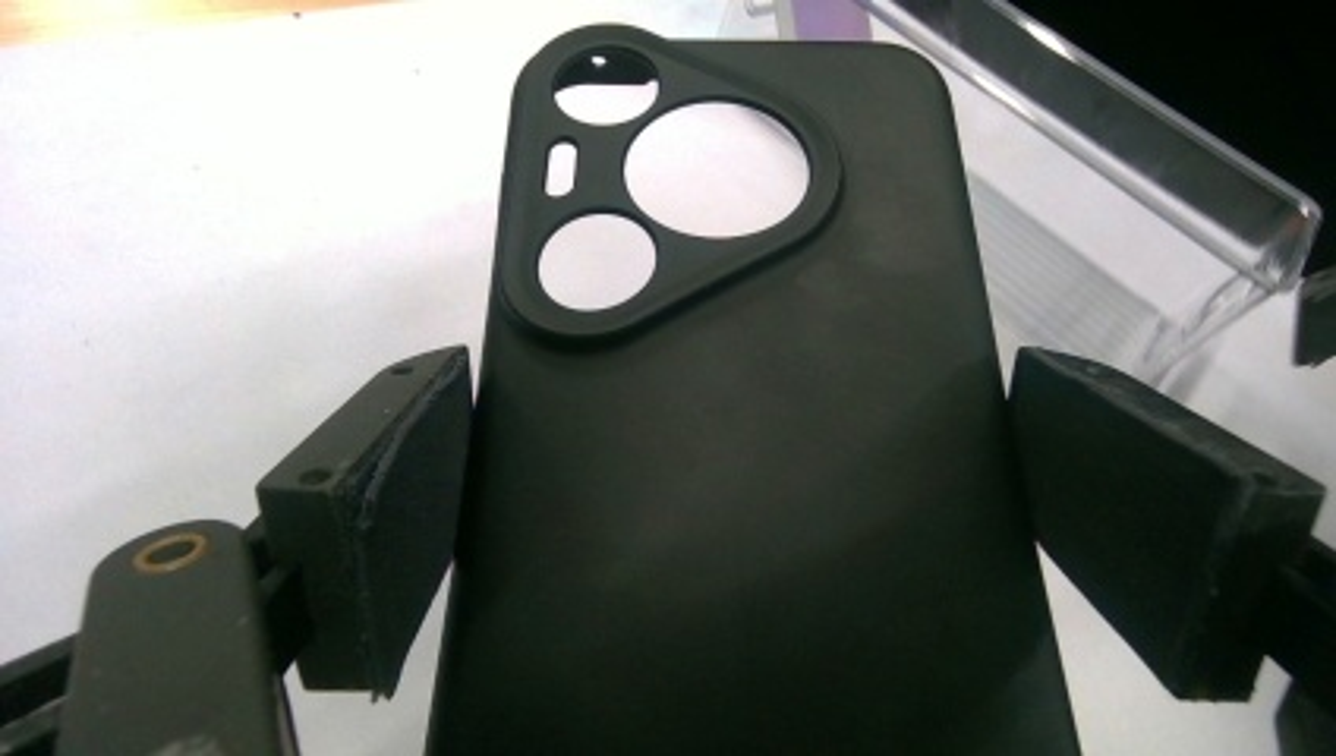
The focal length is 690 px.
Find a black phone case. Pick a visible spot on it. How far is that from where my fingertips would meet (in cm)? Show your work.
Where the fingertips would meet: pixel (729, 390), depth ≈ 11.2 cm
Black phone case: pixel (748, 587), depth ≈ 7.6 cm
Forward = object depth − fingertip depth = 7.6 − 11.2 = -3.6 cm
Right of the fingertips ≈ -0.1 cm
Down from the fingertips ≈ 2.1 cm
Straight-line distance = √(forward² + right² + down²) = √((-3.6)² + (-0.1)² + 2.1²) = 4.2 cm
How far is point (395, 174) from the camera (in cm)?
24.7
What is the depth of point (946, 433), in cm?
8.2
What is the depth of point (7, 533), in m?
0.147
